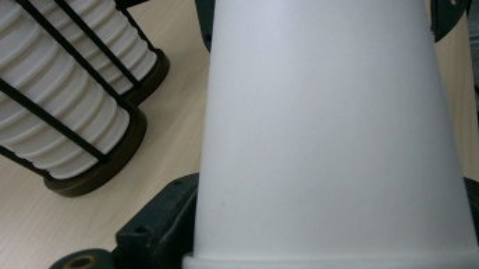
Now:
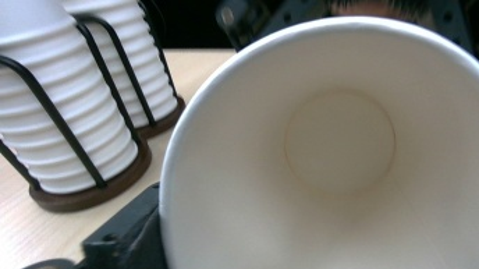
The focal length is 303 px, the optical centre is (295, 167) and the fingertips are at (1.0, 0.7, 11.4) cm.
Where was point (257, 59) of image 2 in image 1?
out of view
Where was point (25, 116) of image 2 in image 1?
out of view
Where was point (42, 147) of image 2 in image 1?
[30, 136]
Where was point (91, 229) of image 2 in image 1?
[109, 206]
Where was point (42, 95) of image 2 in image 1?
[2, 83]
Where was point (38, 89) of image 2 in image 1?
out of view
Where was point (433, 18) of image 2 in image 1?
out of view
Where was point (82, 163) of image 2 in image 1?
[76, 143]
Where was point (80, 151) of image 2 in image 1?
[67, 132]
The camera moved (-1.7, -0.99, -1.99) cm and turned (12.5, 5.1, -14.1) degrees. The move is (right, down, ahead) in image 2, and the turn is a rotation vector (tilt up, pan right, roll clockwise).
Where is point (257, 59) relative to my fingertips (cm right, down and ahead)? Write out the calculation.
Match in image 1: out of view, so can't triangulate
Depth by eye ~ 6.1 cm
Right of the camera = (x - centre x) * depth / focal length = (257 - 295) * 6.1 / 303 = -0.8 cm
Down from the camera = (y - centre y) * depth / focal length = (59 - 167) * 6.1 / 303 = -2.2 cm
Offset = (right, down, depth) - fingertips = (-0.8, -2.2, 6.1) - (1.0, 0.7, 11.4) = (-1.8, -2.9, -5.3) cm
Between the fingers? no
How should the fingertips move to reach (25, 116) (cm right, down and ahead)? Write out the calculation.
Match in image 1: out of view, so can't triangulate
Depth by eye ~ 21.5 cm
Right of the camera ~ -19.3 cm
Down from the camera ~ -3.7 cm
Offset = (right, down, depth) - fingertips = (-19.3, -3.7, 21.5) - (1.0, 0.7, 11.4) = (-20.3, -4.4, 10.1) cm
Between the fingers? no
